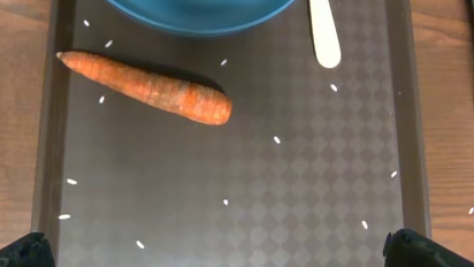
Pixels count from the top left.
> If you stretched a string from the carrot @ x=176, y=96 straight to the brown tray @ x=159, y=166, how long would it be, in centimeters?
Around 5.5 centimeters.
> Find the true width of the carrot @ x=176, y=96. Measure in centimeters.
Roughly 2.1 centimeters.
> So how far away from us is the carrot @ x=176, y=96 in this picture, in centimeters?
Roughly 26.7 centimeters from the viewpoint.
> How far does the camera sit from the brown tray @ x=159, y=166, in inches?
Maybe 11.0 inches.
